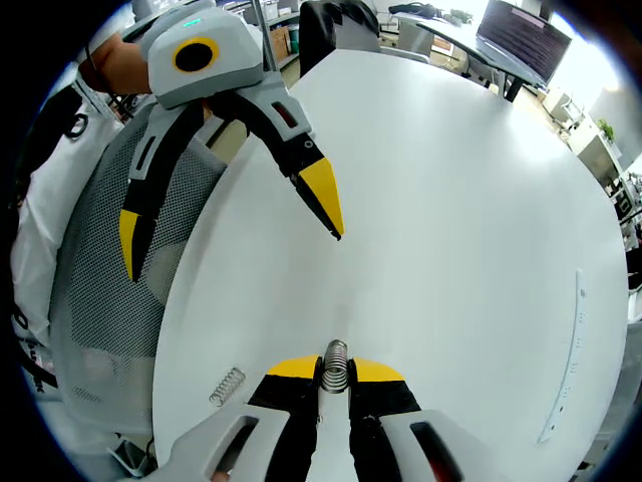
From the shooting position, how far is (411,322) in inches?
7.11

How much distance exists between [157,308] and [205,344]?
0.11 metres

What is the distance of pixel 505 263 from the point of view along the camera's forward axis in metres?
0.19

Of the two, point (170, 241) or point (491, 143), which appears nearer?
point (170, 241)

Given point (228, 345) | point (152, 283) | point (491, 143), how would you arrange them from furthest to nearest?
point (491, 143) > point (152, 283) > point (228, 345)

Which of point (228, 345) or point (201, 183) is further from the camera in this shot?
point (201, 183)

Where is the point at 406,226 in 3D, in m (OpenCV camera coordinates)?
(0.077, -0.030, 0.207)

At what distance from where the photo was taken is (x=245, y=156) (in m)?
0.25

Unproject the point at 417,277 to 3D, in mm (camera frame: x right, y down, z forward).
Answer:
(83, 21, 192)

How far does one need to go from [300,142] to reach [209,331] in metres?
0.20

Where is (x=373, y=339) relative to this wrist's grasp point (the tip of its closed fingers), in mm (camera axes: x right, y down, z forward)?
(34, 14, 53)

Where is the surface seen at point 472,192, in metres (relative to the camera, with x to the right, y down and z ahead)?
(0.178, -0.079, 0.216)

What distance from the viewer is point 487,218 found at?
20.5cm

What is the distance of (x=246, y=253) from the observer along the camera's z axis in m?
0.21

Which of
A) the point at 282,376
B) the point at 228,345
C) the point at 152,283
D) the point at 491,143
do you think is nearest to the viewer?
the point at 282,376

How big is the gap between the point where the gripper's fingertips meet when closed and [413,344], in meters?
0.09

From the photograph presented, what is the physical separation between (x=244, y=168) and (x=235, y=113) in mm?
127

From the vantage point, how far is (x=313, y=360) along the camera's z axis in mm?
95

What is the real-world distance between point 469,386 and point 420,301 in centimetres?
11.4

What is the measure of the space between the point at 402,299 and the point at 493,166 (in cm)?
24.9

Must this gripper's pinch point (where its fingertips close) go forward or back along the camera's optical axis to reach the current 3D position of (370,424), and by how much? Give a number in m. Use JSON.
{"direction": "back", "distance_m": 0.074}

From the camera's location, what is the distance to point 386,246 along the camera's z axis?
0.665 feet

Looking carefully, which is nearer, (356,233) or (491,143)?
(356,233)

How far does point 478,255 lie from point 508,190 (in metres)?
0.13

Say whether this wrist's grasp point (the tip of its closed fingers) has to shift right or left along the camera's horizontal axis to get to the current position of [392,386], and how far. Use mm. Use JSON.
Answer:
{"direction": "right", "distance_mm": 20}

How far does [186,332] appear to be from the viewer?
187 millimetres

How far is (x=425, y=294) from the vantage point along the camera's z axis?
0.613 ft
